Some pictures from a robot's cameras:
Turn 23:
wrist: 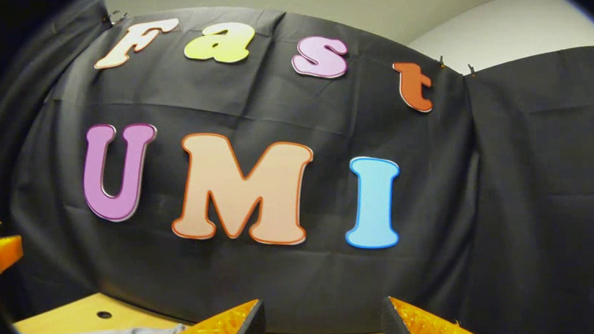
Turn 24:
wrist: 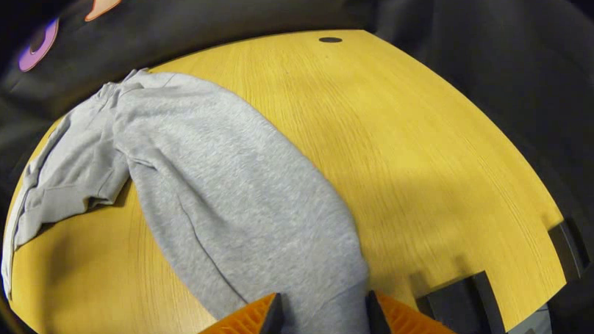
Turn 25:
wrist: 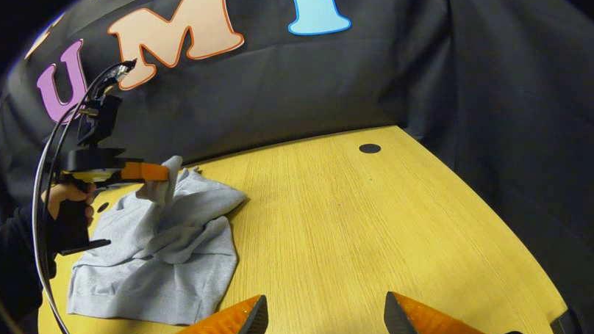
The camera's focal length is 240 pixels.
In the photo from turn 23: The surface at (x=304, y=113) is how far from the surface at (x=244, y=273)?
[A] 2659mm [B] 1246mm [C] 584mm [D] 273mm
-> C
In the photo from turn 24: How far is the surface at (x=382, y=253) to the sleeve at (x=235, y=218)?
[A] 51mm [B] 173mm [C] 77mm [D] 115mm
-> D
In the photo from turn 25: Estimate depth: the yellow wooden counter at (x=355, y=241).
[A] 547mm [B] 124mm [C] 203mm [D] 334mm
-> D
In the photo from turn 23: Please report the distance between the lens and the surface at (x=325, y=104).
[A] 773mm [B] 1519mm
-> A
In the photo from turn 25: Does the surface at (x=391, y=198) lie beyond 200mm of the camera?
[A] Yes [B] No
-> A
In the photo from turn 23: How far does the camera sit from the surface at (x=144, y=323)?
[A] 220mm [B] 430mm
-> B
